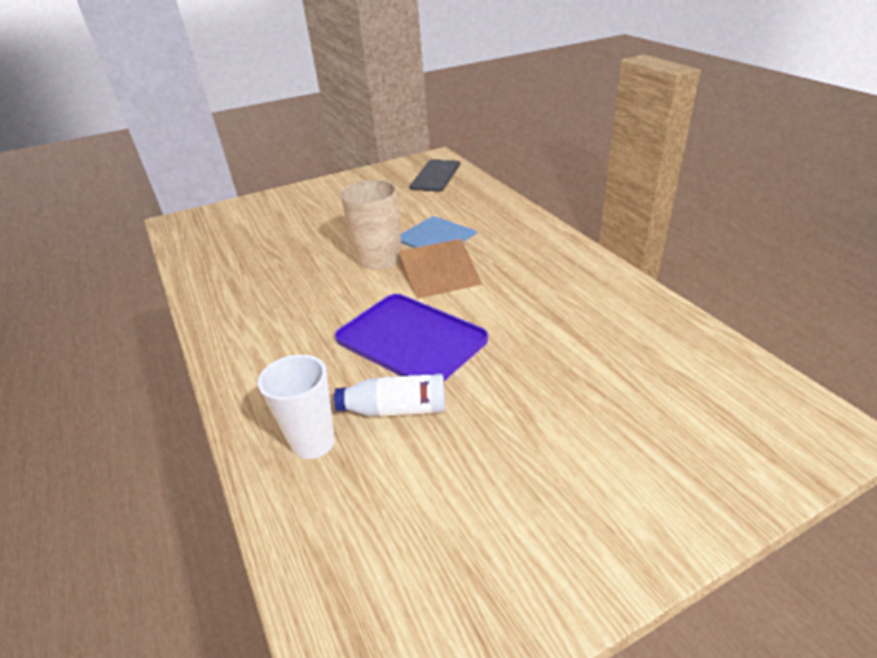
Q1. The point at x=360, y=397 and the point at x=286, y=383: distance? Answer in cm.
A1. 8.7

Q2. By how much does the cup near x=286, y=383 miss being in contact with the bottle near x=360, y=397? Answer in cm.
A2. 1.4

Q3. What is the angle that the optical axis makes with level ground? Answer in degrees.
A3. 37

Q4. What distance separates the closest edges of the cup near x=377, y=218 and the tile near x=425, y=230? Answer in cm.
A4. 2.4

